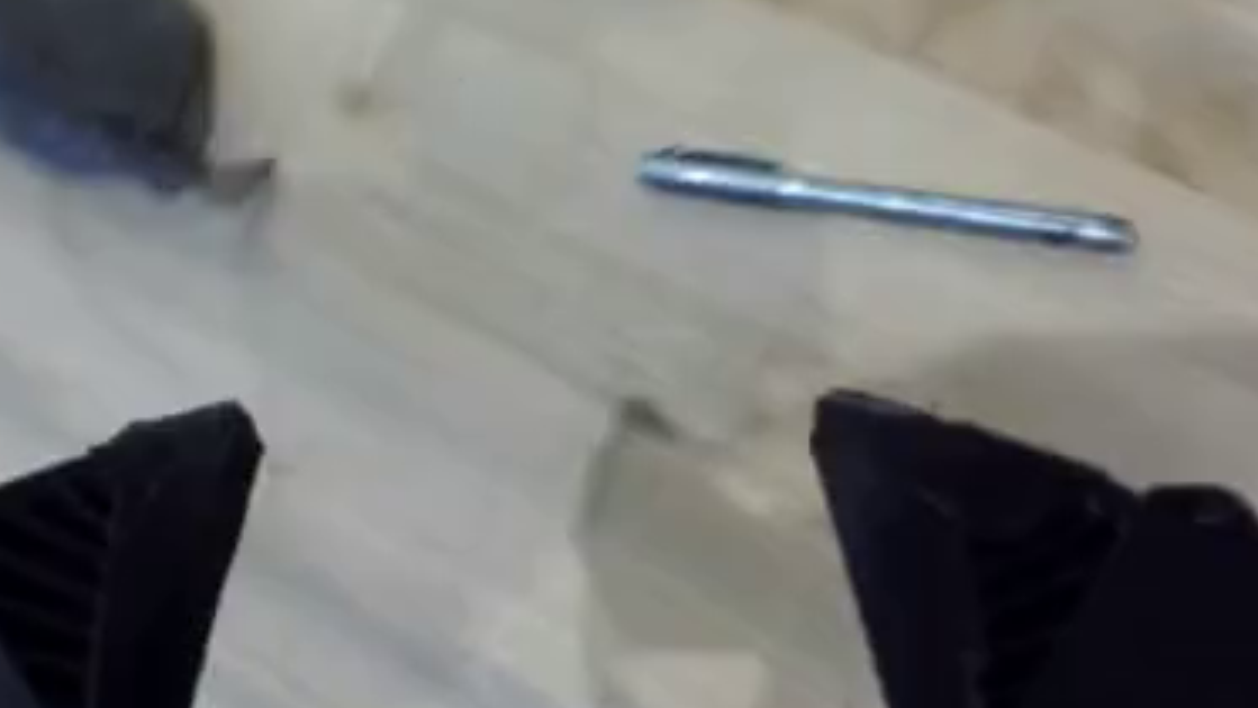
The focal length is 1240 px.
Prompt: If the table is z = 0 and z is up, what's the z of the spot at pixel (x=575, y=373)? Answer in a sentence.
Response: It's 0 millimeters up.

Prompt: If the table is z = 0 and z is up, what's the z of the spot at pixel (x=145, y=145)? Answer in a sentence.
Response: Its height is 25 millimeters.

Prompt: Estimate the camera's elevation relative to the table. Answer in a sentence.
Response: The camera is at 387 millimeters.

